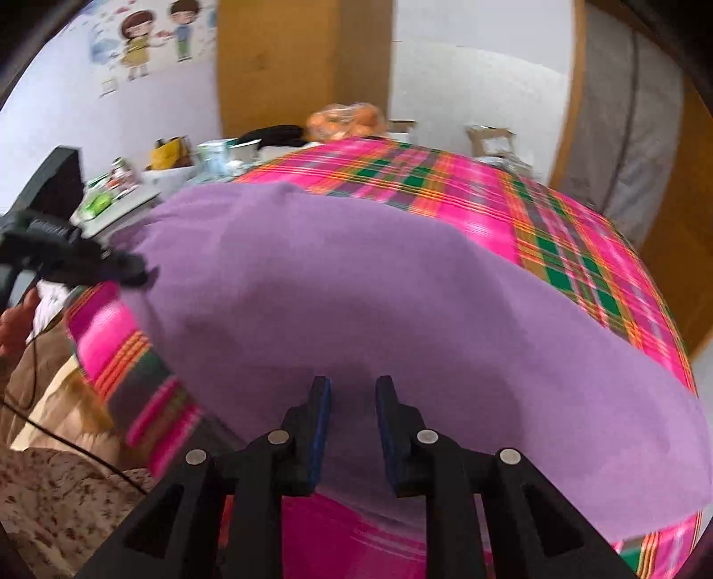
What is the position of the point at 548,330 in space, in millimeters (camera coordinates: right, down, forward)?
(130, 12, 150)

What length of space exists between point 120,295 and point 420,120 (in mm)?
1582

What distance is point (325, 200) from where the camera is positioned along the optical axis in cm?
22.1

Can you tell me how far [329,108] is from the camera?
0.791m

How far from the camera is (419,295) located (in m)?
0.163

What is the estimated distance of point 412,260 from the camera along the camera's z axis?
0.575 feet

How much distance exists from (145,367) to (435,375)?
0.186 m

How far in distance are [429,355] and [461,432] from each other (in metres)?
0.046

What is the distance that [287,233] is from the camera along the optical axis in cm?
20.1

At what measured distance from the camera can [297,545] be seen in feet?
0.281

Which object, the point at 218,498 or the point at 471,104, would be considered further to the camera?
the point at 471,104

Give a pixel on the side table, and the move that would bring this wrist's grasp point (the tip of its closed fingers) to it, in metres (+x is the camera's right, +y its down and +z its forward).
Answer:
(133, 196), offset (-0.875, -0.501, 0.615)

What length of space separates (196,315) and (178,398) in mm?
57

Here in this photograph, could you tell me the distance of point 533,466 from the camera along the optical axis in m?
0.056

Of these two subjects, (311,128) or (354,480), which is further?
(311,128)

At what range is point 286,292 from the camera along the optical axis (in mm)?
169

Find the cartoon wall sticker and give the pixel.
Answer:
(151, 40)

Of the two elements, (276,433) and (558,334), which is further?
(558,334)

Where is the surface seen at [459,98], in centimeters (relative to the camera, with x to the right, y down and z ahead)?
(54.4, -111.1, 101.2)
